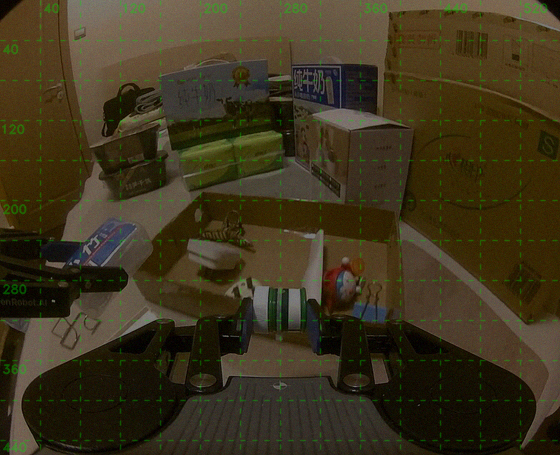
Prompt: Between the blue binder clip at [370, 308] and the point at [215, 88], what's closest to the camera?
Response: blue binder clip at [370, 308]

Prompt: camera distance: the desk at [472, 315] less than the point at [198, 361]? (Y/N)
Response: N

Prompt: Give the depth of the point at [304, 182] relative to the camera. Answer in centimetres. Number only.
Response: 60.4

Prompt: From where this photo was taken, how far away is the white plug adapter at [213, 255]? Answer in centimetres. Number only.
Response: 33.3

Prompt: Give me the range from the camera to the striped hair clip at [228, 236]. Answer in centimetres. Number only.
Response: 42.9

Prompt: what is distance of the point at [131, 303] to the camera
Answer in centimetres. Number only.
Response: 33.4

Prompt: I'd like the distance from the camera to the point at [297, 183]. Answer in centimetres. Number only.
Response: 60.1

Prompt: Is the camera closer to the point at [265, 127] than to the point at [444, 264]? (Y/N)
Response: N

